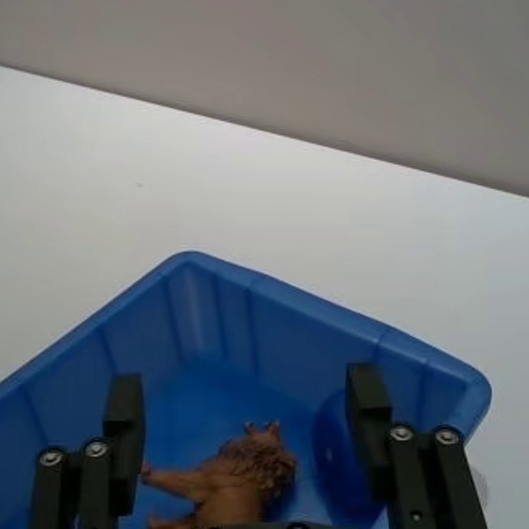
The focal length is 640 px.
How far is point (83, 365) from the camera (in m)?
0.31
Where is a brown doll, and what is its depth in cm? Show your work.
Location: (231, 487)
Edge pixels: (159, 487), (296, 465)
Apparent size = √((296 - 159)² + (487 - 465)²) = 139 px
True size ≈ 6.1 cm
Distance from the camera = focal length · true size / apparent size = 640 · 6.1 / 139 = 28.1 cm
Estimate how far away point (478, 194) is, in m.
0.50
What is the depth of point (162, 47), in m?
0.68
